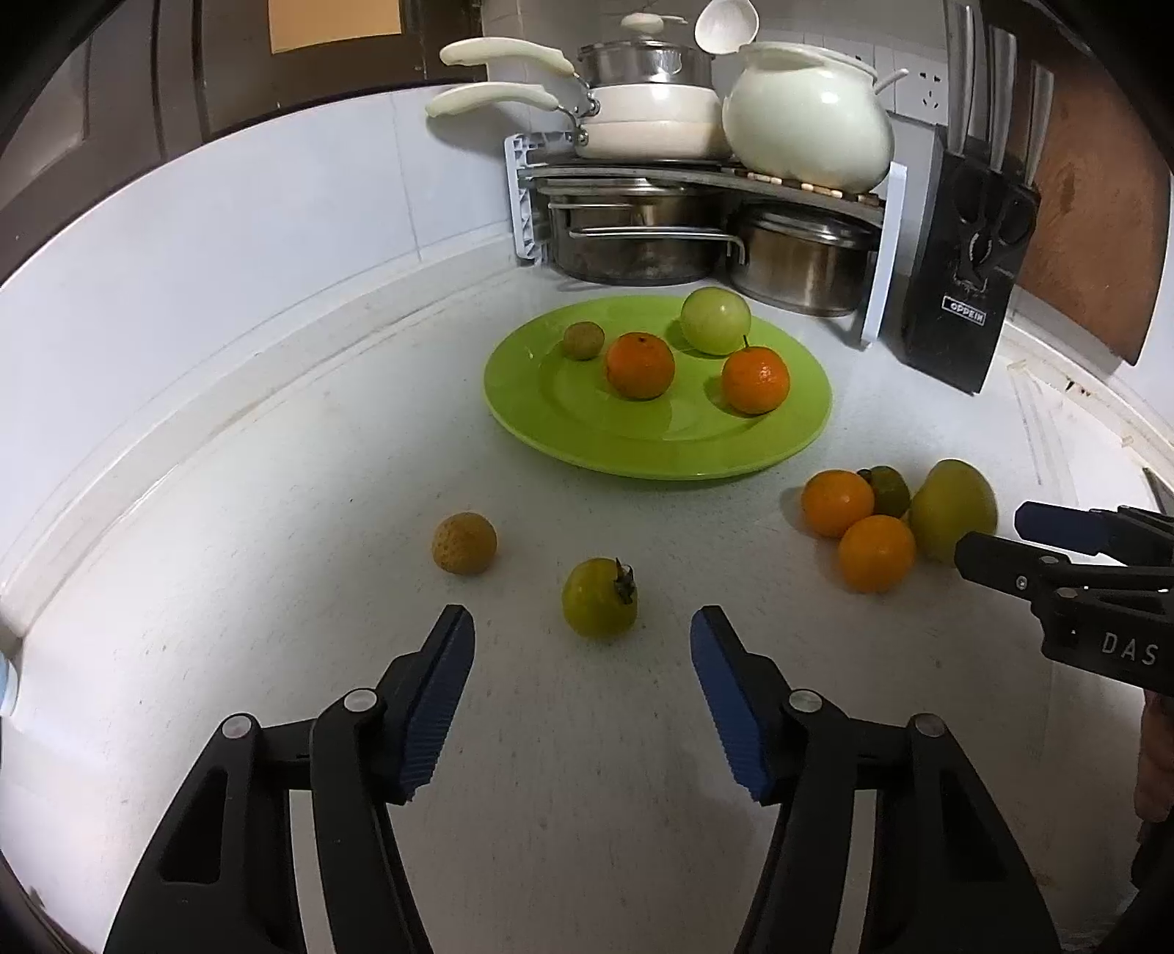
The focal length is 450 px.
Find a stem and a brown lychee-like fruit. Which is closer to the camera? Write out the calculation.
Stem: at (625, 585), depth ≈ 15.5 cm
Brown lychee-like fruit: at (464, 541), depth ≈ 17.9 cm
Compare the depths: 15.5 < 17.9
Answer: stem
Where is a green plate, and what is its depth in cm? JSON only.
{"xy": [588, 434], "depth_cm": 23.2}
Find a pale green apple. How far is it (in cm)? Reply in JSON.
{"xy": [714, 321], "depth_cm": 27.7}
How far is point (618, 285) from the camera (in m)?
0.428
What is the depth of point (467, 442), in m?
0.258
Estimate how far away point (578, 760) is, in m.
0.134
